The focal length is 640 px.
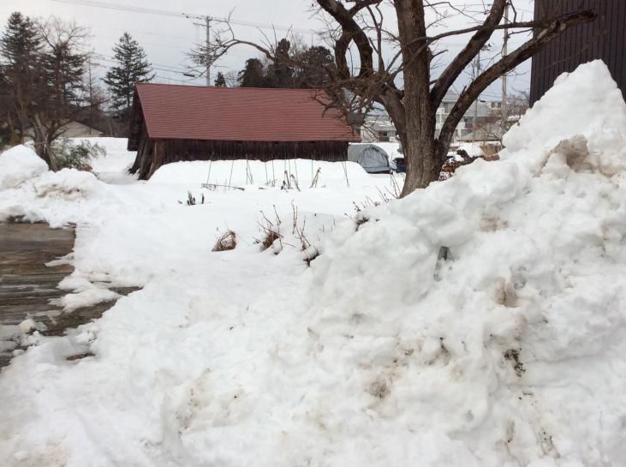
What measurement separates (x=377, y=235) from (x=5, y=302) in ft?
13.8

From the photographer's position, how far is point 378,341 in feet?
11.3

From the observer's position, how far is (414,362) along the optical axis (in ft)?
10.9

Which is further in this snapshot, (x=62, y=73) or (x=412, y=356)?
(x=62, y=73)

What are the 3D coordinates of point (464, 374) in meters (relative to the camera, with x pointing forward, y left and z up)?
(3.17, -0.77, -0.71)

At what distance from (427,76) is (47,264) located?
5.25 m

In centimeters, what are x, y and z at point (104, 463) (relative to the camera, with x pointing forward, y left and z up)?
(325, 105, -116)

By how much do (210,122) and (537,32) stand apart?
74.4 feet

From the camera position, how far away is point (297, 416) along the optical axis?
10.6 ft

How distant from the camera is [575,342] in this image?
326cm

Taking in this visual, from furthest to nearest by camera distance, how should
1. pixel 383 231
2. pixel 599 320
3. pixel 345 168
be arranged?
pixel 345 168 > pixel 383 231 > pixel 599 320

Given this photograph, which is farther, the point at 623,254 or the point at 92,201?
the point at 92,201

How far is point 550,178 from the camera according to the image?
154 inches

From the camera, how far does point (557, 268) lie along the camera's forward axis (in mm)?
3519

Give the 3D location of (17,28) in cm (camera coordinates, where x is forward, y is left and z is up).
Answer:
(5881, 2637, 1831)

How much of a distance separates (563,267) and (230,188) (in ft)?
59.0

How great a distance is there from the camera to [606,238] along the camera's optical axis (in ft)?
11.6

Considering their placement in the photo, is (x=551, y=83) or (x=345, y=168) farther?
(x=345, y=168)

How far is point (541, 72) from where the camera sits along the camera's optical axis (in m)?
8.80

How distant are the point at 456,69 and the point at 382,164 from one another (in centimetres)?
2557

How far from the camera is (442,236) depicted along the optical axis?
12.4 ft

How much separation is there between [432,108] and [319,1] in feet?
6.01

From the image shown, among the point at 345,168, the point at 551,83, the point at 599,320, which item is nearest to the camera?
the point at 599,320
